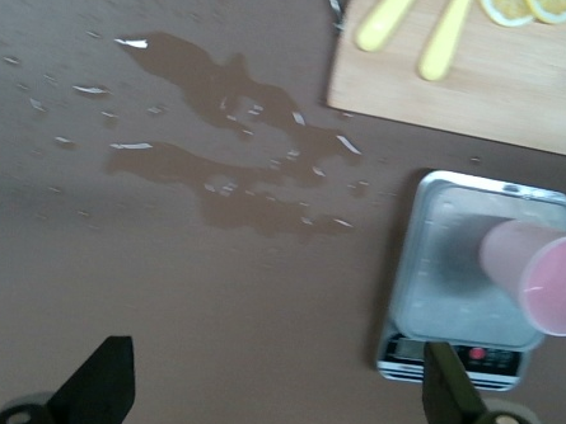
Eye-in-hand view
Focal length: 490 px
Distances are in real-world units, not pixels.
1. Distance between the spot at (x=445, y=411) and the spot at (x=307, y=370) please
It comes to 37.5cm.
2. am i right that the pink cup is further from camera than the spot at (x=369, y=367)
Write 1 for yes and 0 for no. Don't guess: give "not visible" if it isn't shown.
0
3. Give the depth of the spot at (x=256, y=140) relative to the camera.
It's roughly 42.4cm from the lens.
